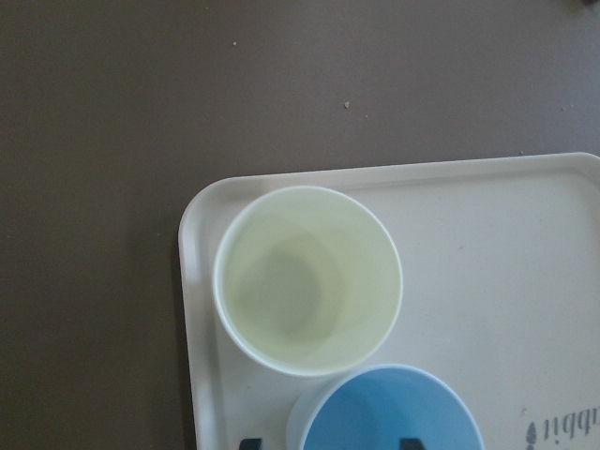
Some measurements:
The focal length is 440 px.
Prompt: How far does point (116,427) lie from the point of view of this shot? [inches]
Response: 8.7 inches.

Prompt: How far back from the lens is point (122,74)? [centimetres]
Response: 26.4 centimetres.

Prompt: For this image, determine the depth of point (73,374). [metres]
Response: 0.223 metres.

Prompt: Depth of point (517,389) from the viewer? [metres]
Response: 0.270 metres.

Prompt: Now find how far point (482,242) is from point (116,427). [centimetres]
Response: 24.2 centimetres.

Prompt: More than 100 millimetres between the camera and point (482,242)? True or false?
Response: True.

